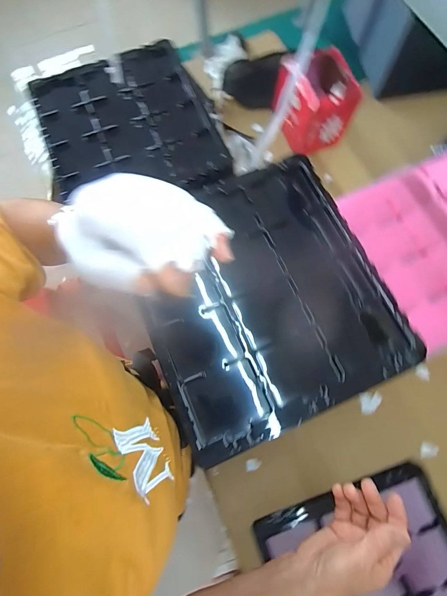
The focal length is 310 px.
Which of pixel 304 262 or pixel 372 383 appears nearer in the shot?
pixel 372 383

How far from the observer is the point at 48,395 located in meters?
0.241

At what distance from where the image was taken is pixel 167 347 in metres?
0.425

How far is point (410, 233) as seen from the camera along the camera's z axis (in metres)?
0.571

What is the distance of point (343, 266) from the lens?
459 mm

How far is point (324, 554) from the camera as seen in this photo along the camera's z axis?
1.094 feet

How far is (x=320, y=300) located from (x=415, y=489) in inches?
16.31

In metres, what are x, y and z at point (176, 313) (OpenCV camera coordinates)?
(-0.065, 0.022, 0.429)

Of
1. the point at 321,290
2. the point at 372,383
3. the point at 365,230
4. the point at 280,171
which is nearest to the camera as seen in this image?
the point at 372,383

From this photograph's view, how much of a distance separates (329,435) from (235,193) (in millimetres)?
480

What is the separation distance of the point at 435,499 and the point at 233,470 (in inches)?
14.20

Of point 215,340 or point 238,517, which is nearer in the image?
point 215,340

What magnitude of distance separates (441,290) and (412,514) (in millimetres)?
401

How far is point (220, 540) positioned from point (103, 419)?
3.323 feet

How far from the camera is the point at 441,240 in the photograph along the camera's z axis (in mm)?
564

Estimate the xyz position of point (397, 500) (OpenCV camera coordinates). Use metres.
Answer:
(0.198, 0.229, 0.354)

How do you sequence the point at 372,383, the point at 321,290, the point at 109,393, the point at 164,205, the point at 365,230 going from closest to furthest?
the point at 164,205 → the point at 109,393 → the point at 372,383 → the point at 321,290 → the point at 365,230

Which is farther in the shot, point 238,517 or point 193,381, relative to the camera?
point 238,517

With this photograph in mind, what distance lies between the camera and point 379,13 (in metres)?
0.909

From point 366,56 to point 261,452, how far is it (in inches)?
47.38

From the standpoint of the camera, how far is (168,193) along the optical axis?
21.9 centimetres

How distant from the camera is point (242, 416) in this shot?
1.305 feet

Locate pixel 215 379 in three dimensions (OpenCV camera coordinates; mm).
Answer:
(-10, 109, 416)
